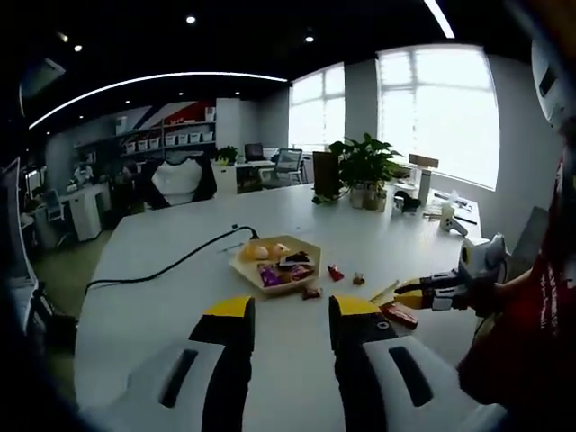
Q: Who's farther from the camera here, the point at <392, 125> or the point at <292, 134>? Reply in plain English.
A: In terms of distance to the camera, between the point at <392, 125> and the point at <292, 134> the larger belongs to the point at <292, 134>.
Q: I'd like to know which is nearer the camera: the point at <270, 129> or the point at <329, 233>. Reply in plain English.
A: Out of the point at <270, 129> and the point at <329, 233>, closest to the camera is the point at <329, 233>.
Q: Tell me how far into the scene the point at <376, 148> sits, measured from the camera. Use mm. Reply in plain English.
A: The camera is separated from the point at <376, 148> by 846 millimetres.
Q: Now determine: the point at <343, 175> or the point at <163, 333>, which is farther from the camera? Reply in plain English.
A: Between the point at <343, 175> and the point at <163, 333>, the more distant from the lens is the point at <343, 175>.
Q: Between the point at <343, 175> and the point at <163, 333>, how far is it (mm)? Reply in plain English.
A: The point at <163, 333> and the point at <343, 175> sit about 938 millimetres from each other.
